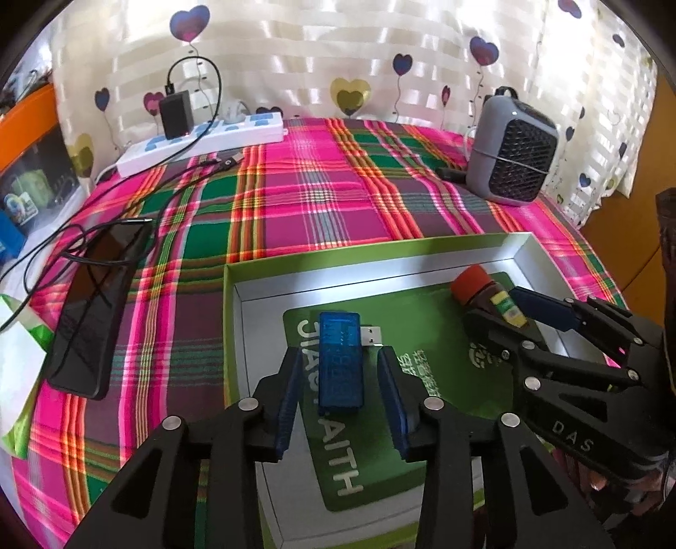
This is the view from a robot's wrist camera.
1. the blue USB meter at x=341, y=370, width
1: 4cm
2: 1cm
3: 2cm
3
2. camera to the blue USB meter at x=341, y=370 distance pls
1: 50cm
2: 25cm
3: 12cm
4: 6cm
3
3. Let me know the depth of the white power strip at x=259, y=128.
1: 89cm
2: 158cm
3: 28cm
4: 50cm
3
